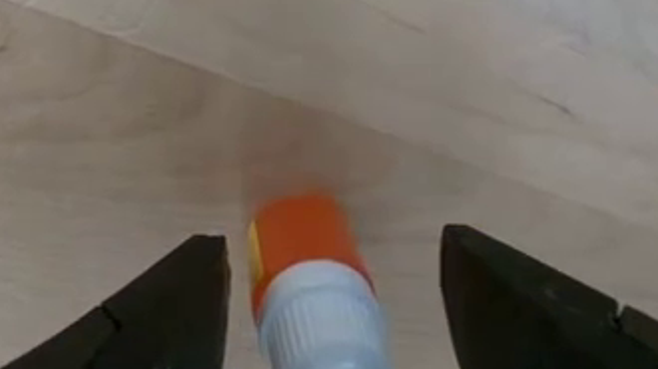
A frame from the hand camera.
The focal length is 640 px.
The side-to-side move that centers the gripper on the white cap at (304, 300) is 0.7 cm to the left.
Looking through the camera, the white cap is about 9.0 cm away.
